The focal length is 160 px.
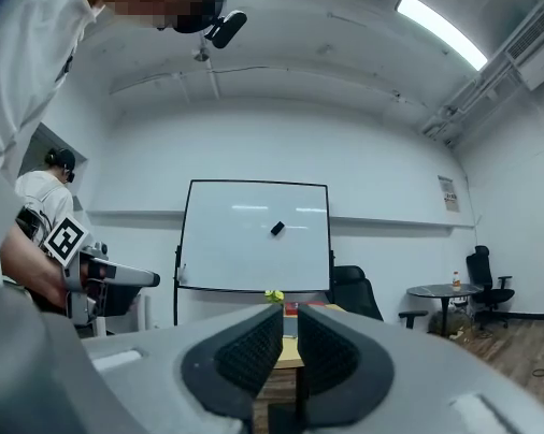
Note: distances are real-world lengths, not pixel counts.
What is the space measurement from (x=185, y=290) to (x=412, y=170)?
298.8 cm

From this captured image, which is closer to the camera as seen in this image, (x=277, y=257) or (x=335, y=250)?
(x=277, y=257)

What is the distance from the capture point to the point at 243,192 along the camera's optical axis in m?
1.355

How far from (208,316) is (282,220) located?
1.120 meters

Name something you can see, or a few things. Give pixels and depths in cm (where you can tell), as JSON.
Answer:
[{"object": "whiteboard", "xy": [258, 235], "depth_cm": 125.5}, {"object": "table", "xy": [286, 350]}]

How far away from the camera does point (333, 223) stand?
1.603 m

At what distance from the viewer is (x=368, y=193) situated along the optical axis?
5.055 ft

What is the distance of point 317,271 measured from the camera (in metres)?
1.183

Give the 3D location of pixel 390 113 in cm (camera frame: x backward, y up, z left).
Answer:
(-181.8, 157.5, -171.4)

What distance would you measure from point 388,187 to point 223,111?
2.223m

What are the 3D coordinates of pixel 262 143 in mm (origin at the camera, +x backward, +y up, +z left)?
(-1710, 808, 109)

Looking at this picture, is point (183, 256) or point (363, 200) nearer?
point (183, 256)

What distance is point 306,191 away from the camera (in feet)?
4.490

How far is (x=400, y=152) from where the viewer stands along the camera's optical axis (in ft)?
5.700

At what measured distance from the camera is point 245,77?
167.8 cm

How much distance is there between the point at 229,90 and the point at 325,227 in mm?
2115

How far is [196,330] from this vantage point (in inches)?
2.57
